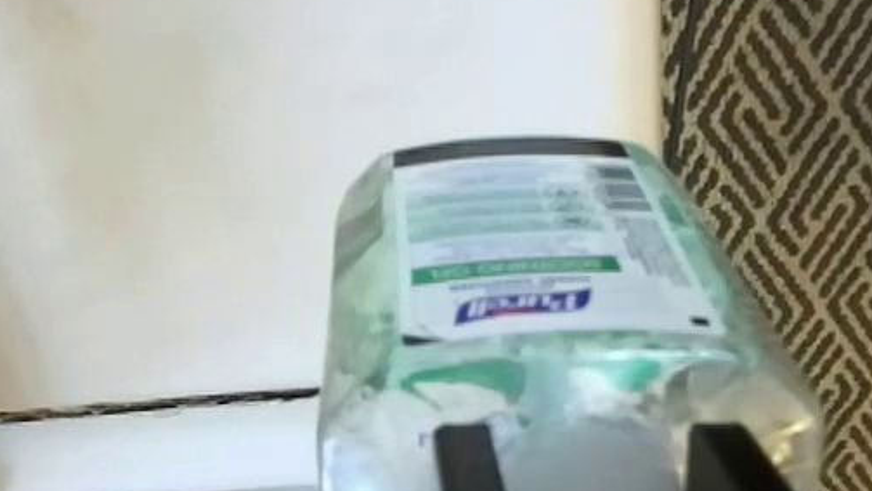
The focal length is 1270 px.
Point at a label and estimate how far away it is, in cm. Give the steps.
Location: (536, 242)
Endpoints: (400, 256), (671, 238)
Span in pixels = sqrt((671 - 400)**2 + (256 - 238)**2) = 272 px
True span ~ 4.1 cm
Distance = focal length * true span / span in pixels = 1270 * 4.1 / 272 = 19.1 cm
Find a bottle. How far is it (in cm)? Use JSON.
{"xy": [543, 311], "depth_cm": 17.4}
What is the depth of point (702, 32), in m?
1.413
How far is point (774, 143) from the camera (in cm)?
149.9
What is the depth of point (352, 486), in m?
0.180
